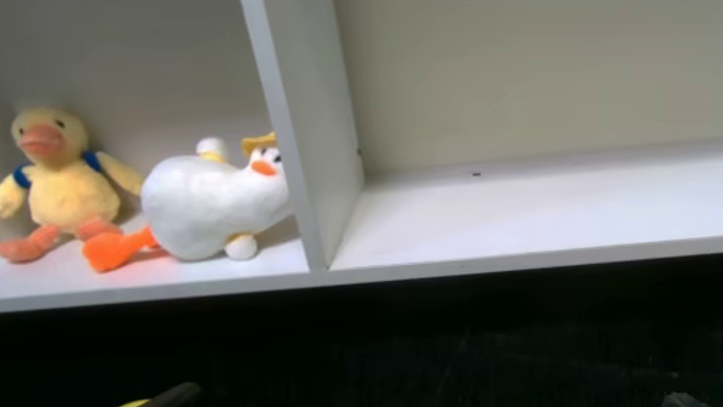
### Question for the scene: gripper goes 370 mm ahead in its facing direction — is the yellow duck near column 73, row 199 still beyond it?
No.

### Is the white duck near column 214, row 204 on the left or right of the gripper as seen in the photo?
Left.

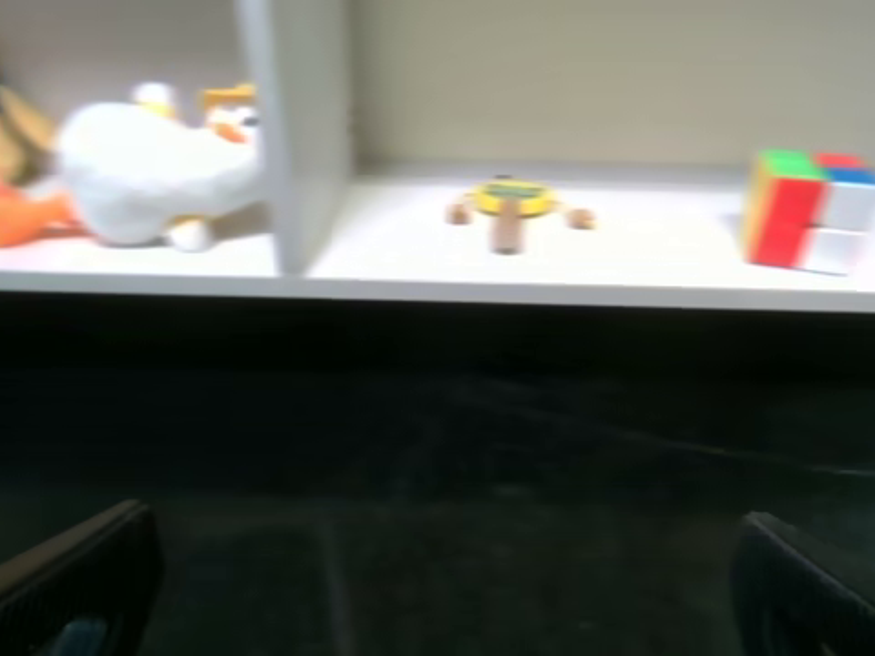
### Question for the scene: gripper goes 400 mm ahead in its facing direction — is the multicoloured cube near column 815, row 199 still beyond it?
No.

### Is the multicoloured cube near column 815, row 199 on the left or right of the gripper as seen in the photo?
Right.

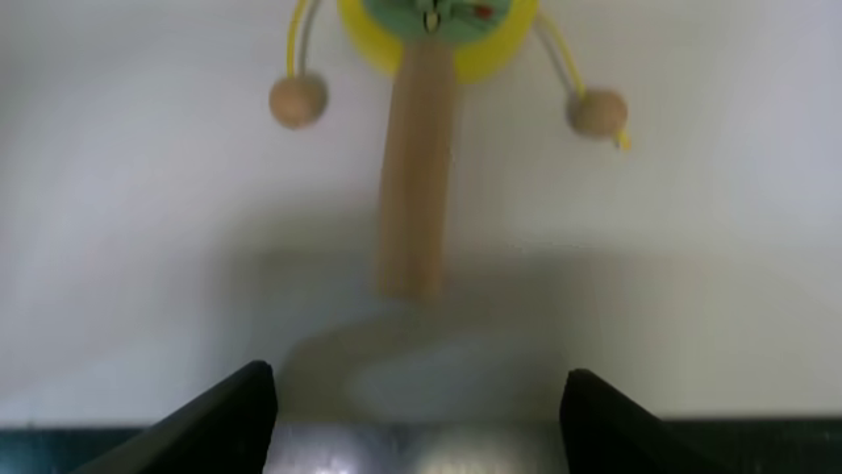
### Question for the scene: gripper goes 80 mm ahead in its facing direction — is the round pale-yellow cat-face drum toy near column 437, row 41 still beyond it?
No.

